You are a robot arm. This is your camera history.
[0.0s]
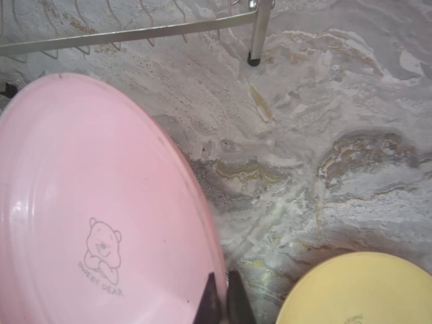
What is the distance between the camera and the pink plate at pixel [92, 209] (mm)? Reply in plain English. 135 mm or so.
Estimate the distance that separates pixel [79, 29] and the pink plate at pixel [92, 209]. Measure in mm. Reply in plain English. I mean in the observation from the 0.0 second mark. It comes to 254 mm.
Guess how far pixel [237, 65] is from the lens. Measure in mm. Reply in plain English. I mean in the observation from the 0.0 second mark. It's 259 mm away.
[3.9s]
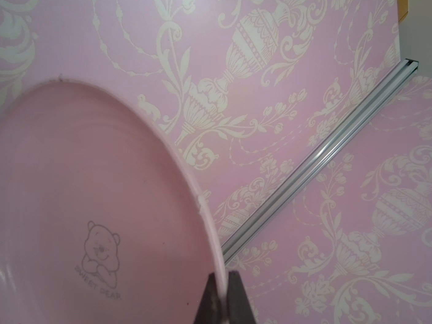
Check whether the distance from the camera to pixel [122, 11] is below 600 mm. Yes
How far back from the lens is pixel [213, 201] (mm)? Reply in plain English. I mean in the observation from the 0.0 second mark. It's roughly 247 mm from the lens.
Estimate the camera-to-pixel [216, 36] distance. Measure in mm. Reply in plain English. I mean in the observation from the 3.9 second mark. About 298 mm.
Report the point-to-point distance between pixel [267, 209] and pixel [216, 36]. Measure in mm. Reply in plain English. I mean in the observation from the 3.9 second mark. My estimate is 401 mm.
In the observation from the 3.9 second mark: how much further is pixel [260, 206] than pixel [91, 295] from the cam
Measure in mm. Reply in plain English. Just about 409 mm.
